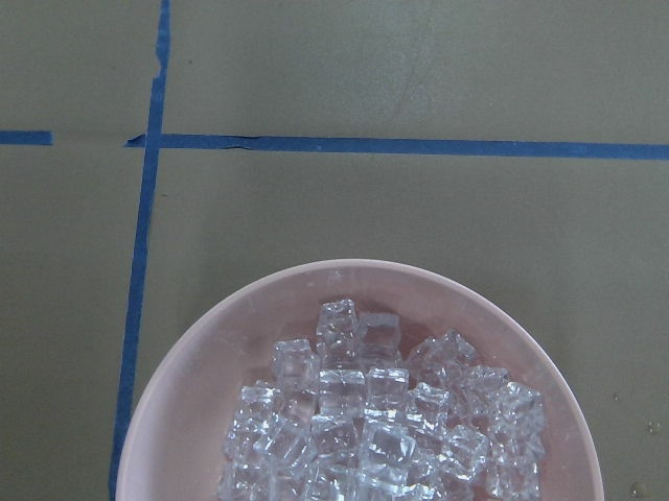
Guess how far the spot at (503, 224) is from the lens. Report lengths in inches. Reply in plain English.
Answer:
The spot at (503, 224) appears at a camera distance of 12.3 in.
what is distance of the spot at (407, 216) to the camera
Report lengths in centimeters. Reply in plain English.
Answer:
The distance between the lens and the spot at (407, 216) is 31.7 cm.
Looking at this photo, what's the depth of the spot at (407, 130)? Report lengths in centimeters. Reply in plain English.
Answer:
The spot at (407, 130) is at a depth of 32.4 cm.
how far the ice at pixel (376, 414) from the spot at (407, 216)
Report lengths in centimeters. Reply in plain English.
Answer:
The real-world distance between the ice at pixel (376, 414) and the spot at (407, 216) is approximately 12.9 cm.
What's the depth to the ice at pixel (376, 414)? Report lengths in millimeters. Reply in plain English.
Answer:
In this image, the depth of the ice at pixel (376, 414) is roughly 252 mm.
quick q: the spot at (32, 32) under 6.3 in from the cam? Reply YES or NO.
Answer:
NO.
